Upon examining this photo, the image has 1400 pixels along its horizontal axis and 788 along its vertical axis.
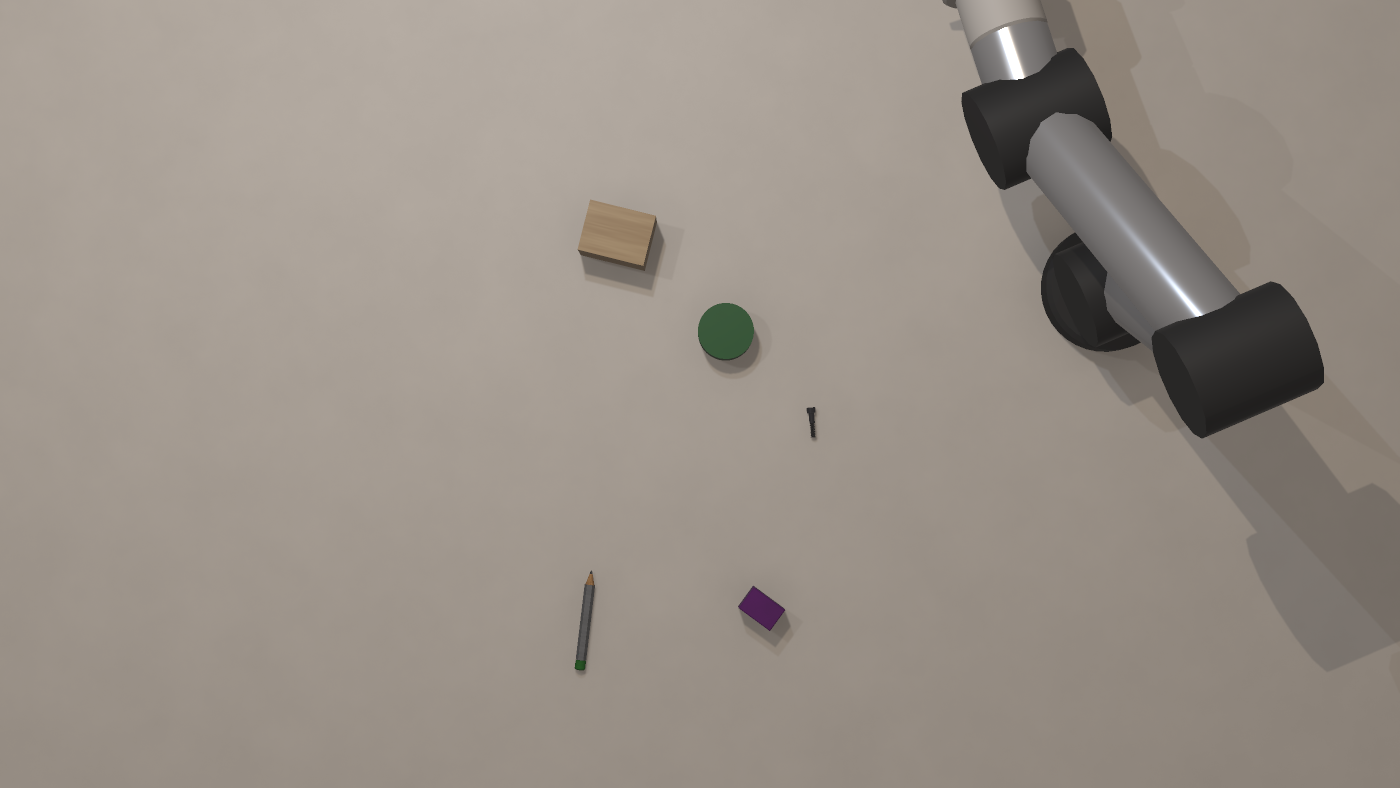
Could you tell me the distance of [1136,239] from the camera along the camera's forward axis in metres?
1.450

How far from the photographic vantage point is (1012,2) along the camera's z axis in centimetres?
154.8

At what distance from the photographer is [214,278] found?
1721 millimetres

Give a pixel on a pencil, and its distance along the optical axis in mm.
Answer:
[585, 623], 1701 mm

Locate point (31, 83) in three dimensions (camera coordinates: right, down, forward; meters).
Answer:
(-0.590, -0.274, 1.728)

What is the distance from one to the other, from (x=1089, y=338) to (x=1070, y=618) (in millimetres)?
253

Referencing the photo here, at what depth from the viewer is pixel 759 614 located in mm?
1683

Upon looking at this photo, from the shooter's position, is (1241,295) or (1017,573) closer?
(1241,295)

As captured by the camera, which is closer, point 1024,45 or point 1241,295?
point 1241,295

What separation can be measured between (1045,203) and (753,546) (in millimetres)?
396

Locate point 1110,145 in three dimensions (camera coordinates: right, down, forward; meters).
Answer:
(0.317, -0.192, 1.512)

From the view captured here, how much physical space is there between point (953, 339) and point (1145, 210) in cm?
29.4

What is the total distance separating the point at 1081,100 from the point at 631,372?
0.457 m

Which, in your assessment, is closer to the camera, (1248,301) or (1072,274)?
(1248,301)

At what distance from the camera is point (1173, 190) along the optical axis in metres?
1.724

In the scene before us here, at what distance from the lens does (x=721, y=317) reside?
169.3cm

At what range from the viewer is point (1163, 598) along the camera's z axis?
171.0 cm

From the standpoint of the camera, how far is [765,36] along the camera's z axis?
1.729 meters
